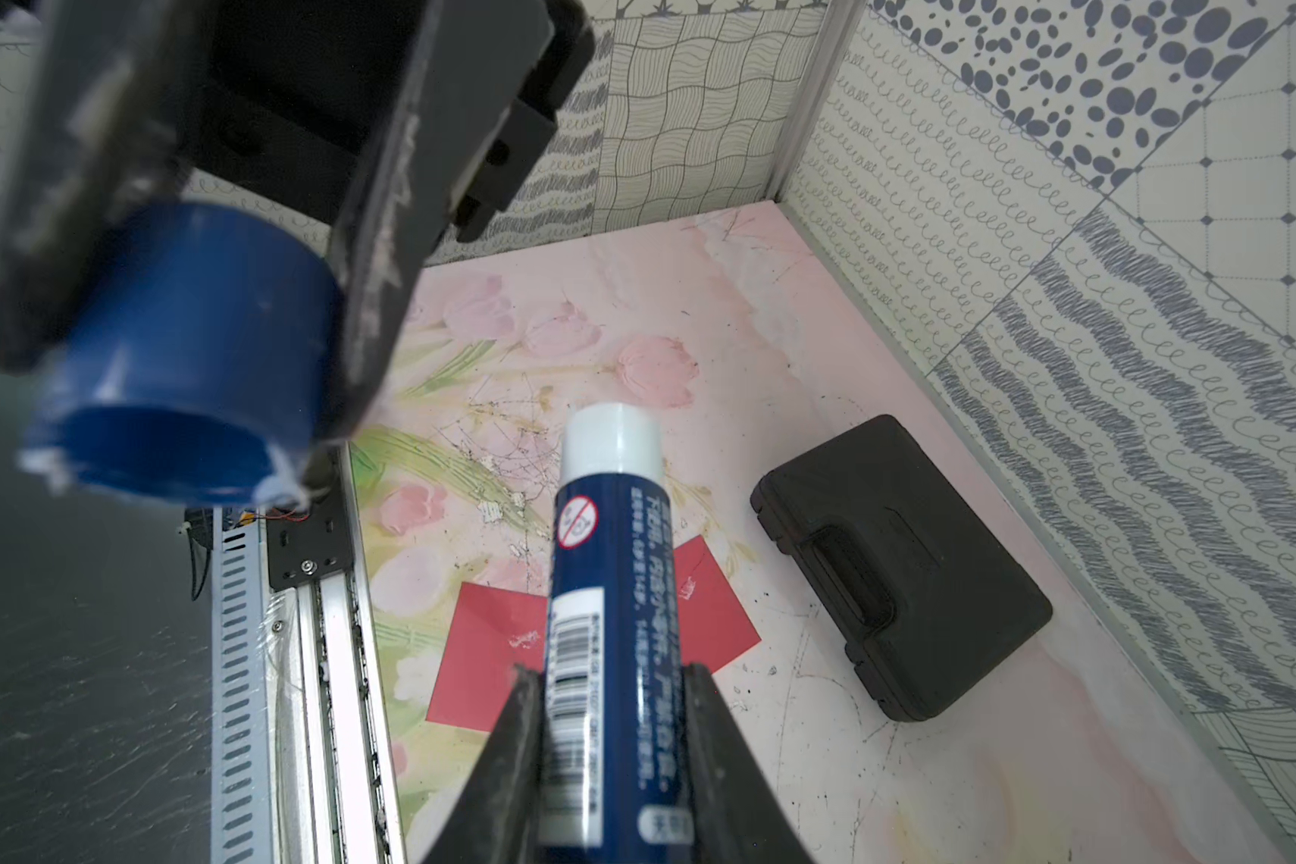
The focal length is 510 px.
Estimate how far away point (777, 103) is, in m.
0.77
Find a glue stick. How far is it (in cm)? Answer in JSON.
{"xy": [614, 819], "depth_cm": 6.5}
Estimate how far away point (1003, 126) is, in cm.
55.0
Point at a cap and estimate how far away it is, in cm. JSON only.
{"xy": [614, 433], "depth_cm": 11.2}
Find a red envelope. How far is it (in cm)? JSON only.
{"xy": [498, 627], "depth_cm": 47.6}
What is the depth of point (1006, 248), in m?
0.57
